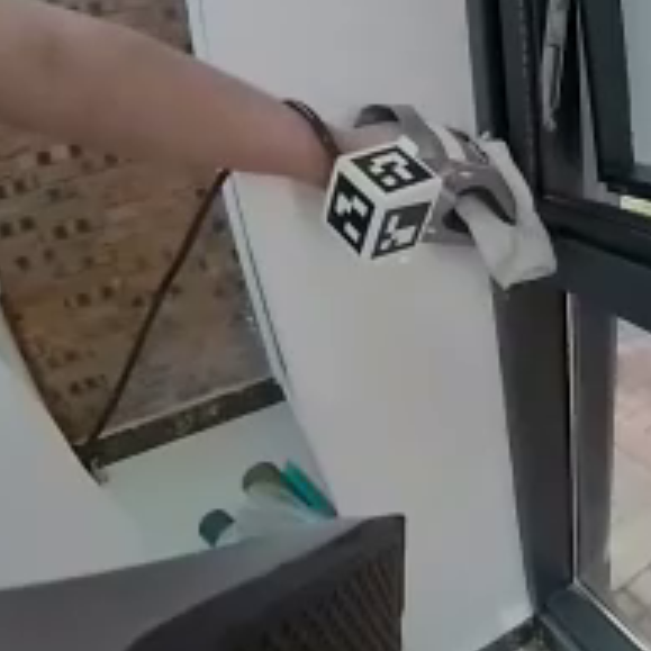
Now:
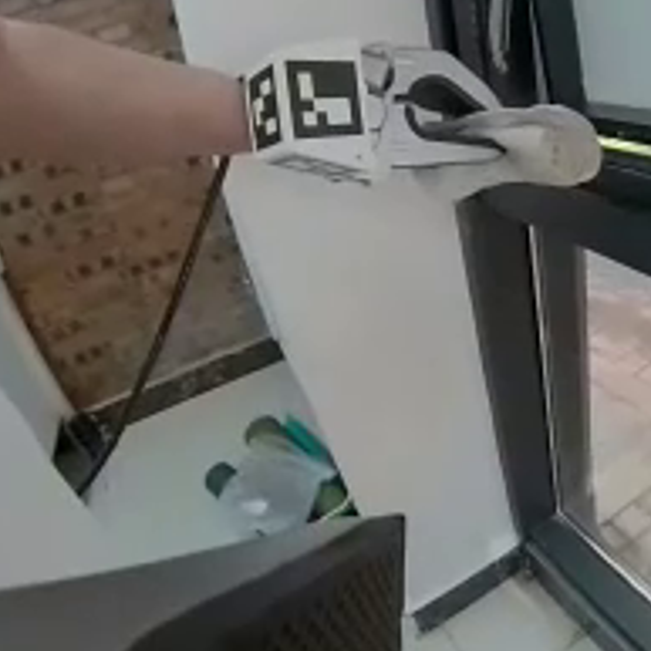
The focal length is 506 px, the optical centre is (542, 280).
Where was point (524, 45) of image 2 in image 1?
[573, 101]
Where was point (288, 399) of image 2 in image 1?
[289, 445]
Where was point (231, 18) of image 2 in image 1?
[259, 56]
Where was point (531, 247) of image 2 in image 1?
[567, 317]
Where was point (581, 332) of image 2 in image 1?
[611, 398]
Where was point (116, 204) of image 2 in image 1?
[119, 232]
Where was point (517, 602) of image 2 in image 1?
out of view
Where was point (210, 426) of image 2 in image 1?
[206, 469]
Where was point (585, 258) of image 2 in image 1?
[622, 327]
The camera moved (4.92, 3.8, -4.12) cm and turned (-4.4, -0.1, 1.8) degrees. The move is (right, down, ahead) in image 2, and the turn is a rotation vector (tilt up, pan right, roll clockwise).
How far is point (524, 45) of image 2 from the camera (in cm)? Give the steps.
Same point in image 1: (573, 101)
Lens distortion: too large to triangulate
Depth ~ 56.3 cm
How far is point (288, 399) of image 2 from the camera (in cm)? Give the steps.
Same point in image 1: (289, 445)
Lens distortion: too large to triangulate
Depth ~ 155.0 cm
